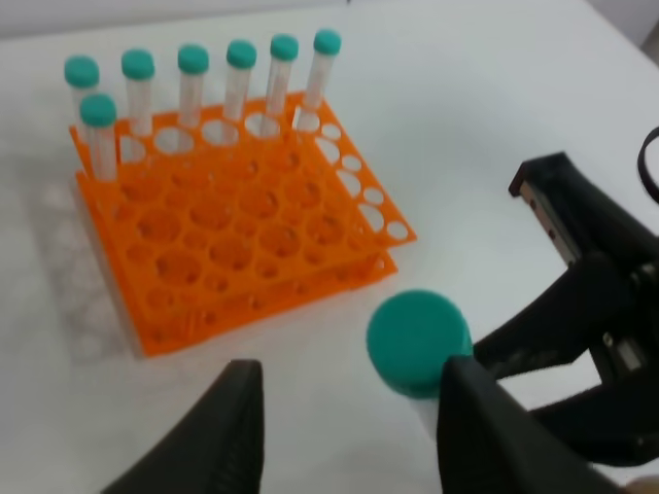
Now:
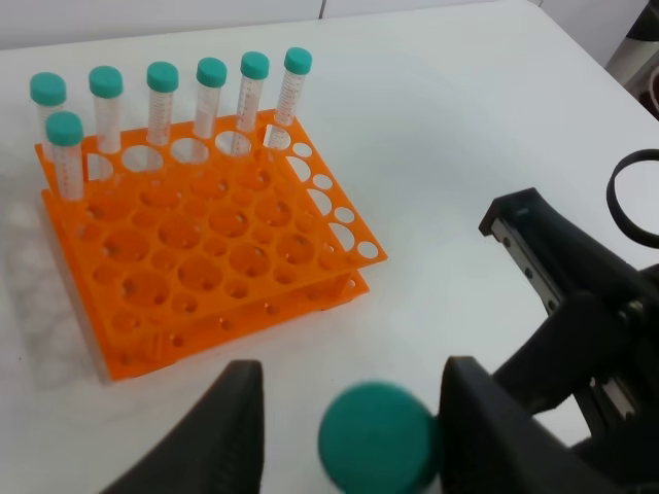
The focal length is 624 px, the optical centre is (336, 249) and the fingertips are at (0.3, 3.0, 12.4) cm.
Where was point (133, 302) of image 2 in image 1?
[166, 280]
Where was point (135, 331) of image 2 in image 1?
[168, 309]
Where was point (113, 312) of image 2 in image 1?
[147, 290]
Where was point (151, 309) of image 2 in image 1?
[184, 287]
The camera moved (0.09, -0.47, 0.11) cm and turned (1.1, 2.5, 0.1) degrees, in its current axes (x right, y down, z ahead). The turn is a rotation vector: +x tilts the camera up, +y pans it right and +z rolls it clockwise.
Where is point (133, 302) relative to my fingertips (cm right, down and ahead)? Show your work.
Same point in image 1: (166, 280)
Lens distortion: small
Corrected for the turn = (166, 280) rotated by (-1.1, -2.5, -0.1) degrees = (136, 293)
Parallax in y = 293 - 302 = -9 px, too small to triangulate
Depth ≈ 36.5 cm
Right of the camera = (x - centre x) * depth / focal length = (133 - 336) * 36.5 / 624 = -11.9 cm
Down from the camera = (y - centre y) * depth / focal length = (302 - 249) * 36.5 / 624 = 3.1 cm
From the fingertips = (right, down, depth) - fingertips = (-11.9, 3.1, 36.5) - (0.3, 3.0, 12.4) = (-12.2, 0.1, 24.1) cm
Would the fingertips close on that exact spot? no
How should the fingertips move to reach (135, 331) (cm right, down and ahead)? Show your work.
Same point in image 1: (168, 309)
Lens distortion: small
Corrected for the turn = (168, 309) rotated by (-1.1, -2.5, -0.1) degrees = (138, 322)
Parallax in y = 322 - 331 = -9 px, too small to triangulate
Depth ≈ 35.7 cm
Right of the camera = (x - centre x) * depth / focal length = (135 - 336) * 35.7 / 624 = -11.5 cm
Down from the camera = (y - centre y) * depth / focal length = (331 - 249) * 35.7 / 624 = 4.7 cm
From the fingertips = (right, down, depth) - fingertips = (-11.5, 4.7, 35.7) - (0.3, 3.0, 12.4) = (-11.8, 1.7, 23.3) cm
Would the fingertips close on that exact spot? no
